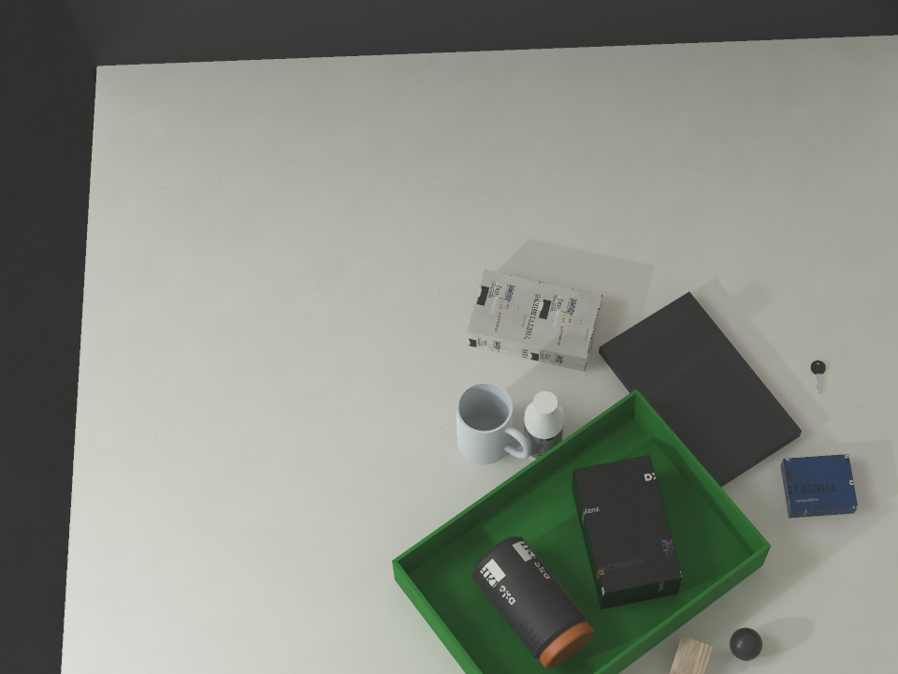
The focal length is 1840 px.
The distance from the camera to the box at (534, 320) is 2.41m.
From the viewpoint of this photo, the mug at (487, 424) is 2.38m away.
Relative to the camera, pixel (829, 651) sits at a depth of 2.25m.
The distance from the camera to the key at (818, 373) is 2.41m.
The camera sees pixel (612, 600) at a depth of 2.25m.
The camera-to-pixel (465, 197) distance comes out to 2.53m.
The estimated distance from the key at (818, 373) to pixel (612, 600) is 0.43m.
